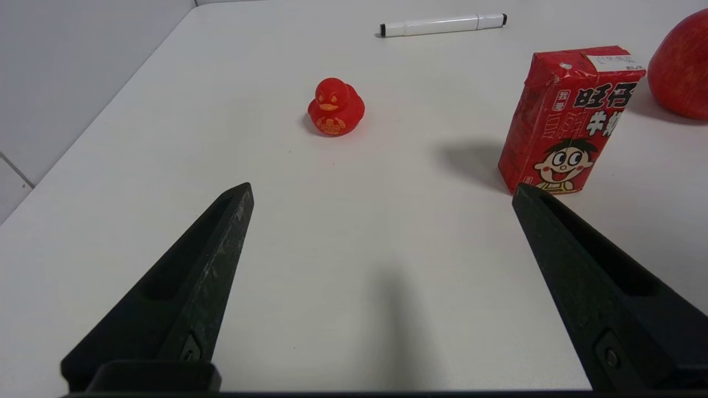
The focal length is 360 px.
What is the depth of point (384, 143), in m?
0.336
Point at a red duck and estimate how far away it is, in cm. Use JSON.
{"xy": [336, 108], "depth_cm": 32.6}
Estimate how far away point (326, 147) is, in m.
0.339
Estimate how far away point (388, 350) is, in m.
0.208
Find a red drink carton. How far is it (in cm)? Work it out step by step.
Location: (567, 119)
Endpoints: (521, 95), (606, 142)
Size in pixels = √((606 - 521)² + (142 - 95)²) = 97 px
Real size ≈ 6.6 cm
Distance from the camera = focal length × real size / size in pixels = 360 × 6.6 / 97 = 24.5 cm
